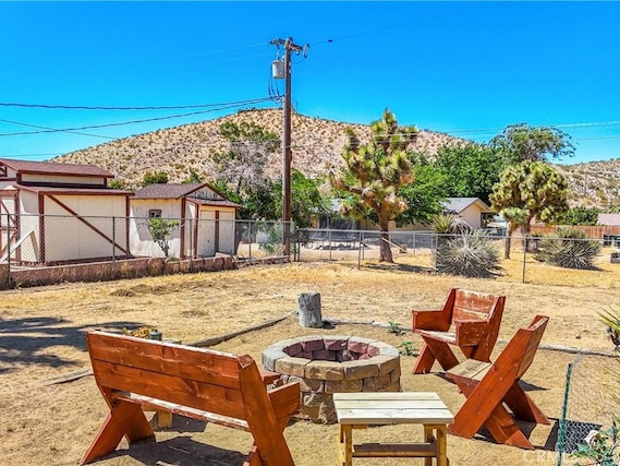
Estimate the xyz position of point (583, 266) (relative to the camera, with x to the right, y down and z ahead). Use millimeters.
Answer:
(12307, 1518, 22560)

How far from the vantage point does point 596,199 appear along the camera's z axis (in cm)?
7495

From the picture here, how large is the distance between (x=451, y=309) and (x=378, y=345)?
1.63 m

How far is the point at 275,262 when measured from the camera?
2162cm

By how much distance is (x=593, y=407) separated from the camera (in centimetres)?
504

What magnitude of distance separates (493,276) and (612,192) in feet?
231

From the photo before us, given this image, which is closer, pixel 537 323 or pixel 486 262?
pixel 537 323

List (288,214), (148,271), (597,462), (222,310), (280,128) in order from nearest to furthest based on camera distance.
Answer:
(597,462) < (222,310) < (148,271) < (288,214) < (280,128)

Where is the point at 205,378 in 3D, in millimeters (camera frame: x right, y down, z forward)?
(-669, 928, 3274)

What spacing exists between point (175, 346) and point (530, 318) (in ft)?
30.1

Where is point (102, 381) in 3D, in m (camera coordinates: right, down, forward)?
(-1.57, 1.12, 3.89)

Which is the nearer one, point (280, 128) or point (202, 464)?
point (202, 464)

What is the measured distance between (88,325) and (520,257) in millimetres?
25037

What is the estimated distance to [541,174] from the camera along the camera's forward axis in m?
26.8

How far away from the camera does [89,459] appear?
3.87 metres

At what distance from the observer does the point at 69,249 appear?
738 inches

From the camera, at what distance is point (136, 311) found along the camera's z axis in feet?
35.2

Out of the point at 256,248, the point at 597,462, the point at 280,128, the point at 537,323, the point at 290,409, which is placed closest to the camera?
the point at 597,462

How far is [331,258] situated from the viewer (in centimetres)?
2425

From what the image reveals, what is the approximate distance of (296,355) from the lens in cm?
548

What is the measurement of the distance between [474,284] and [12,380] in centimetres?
1416

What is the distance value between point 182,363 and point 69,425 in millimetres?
2016

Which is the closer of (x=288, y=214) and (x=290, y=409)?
(x=290, y=409)
